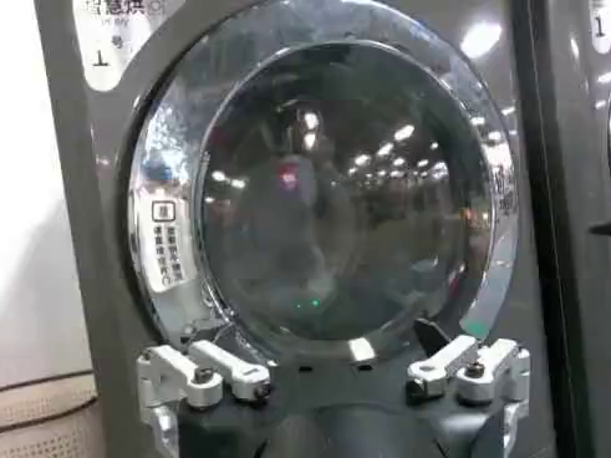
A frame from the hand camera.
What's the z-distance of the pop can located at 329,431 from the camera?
no pop can in this image

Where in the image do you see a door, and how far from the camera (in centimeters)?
322,199, 55.8 cm

